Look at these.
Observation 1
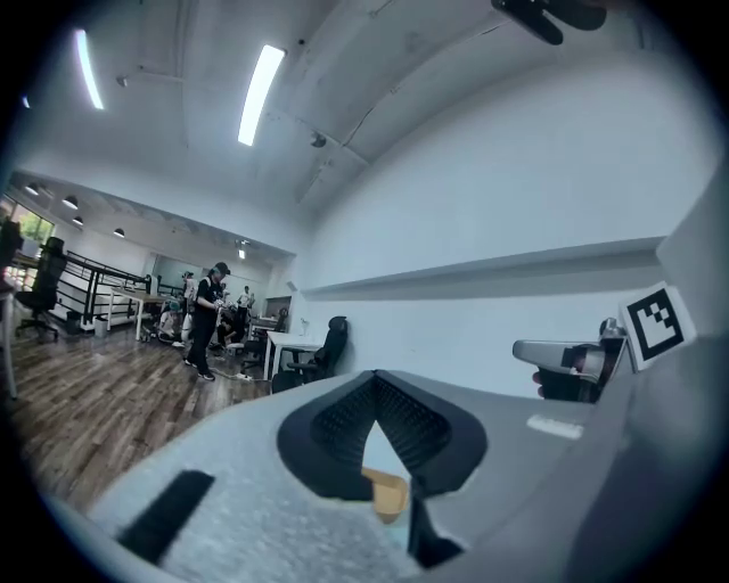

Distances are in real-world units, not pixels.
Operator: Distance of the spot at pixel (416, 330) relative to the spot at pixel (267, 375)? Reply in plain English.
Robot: The estimated distance from the spot at pixel (416, 330) to the spot at pixel (267, 375) is 7.5 feet.
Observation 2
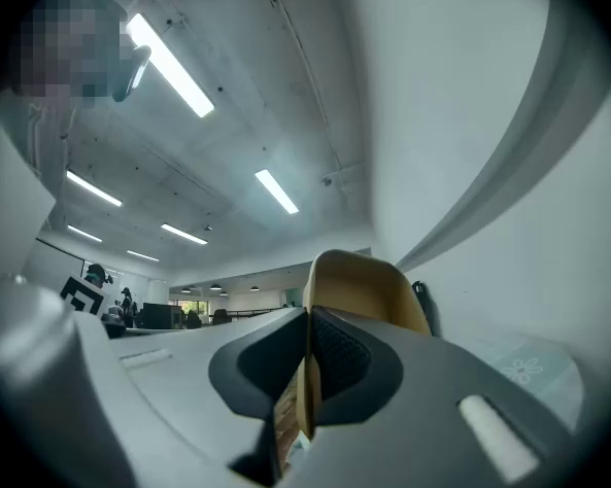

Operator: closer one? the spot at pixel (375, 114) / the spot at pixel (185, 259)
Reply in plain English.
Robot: In the comparison between the spot at pixel (375, 114) and the spot at pixel (185, 259), the closer to the camera is the spot at pixel (375, 114).
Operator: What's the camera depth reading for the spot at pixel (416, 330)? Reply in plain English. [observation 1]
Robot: From the lens, the spot at pixel (416, 330) is about 3.7 feet away.
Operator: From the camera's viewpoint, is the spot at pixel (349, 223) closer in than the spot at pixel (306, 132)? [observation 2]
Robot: no
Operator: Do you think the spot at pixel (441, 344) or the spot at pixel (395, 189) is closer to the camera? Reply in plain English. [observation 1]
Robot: Depth-wise, of the spot at pixel (441, 344) and the spot at pixel (395, 189), the nearer is the spot at pixel (441, 344).
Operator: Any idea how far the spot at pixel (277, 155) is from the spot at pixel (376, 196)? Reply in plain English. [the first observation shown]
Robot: Measured in 3D, the distance from the spot at pixel (277, 155) to the spot at pixel (376, 196) is 5.9 feet.
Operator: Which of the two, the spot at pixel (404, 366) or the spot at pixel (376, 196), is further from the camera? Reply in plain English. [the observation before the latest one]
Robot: Of the spot at pixel (404, 366) and the spot at pixel (376, 196), the more distant from the viewpoint is the spot at pixel (376, 196).
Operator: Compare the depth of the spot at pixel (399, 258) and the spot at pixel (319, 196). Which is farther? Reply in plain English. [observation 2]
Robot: Comparing the spot at pixel (399, 258) with the spot at pixel (319, 196), the object at greater depth is the spot at pixel (319, 196).
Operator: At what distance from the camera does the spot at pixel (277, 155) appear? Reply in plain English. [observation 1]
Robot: Along the camera's viewing axis, the spot at pixel (277, 155) is 6.6 feet out.
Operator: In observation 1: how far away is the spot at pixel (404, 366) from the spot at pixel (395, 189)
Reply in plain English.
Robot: From the spot at pixel (395, 189) to the spot at pixel (404, 366) it is 4.8 feet.
